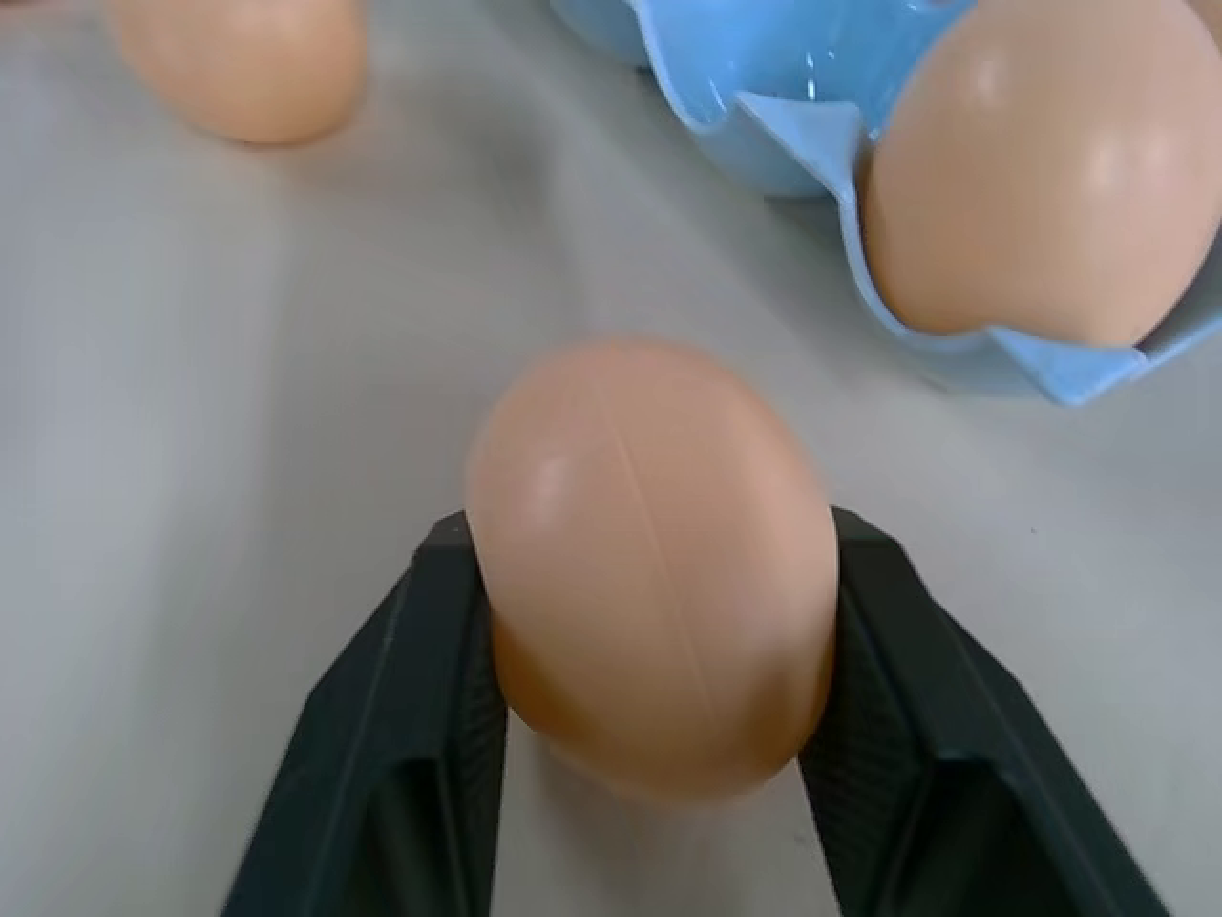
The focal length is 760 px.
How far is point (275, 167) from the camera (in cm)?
15.2
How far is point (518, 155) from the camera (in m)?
0.154
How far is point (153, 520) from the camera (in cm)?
11.2
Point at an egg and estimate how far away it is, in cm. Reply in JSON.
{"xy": [650, 564], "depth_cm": 6.6}
